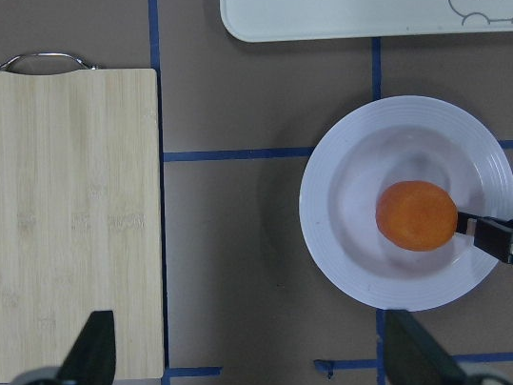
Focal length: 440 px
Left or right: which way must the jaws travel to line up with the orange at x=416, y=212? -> right
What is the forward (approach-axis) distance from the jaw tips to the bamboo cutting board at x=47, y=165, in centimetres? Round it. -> 31 cm
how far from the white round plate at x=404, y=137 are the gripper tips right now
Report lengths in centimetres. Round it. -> 38 cm
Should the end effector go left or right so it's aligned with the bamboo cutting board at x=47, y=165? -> left
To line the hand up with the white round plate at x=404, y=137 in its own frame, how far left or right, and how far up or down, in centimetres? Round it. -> right: 19 cm and up: 5 cm
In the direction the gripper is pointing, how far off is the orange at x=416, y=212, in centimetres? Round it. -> 26 cm
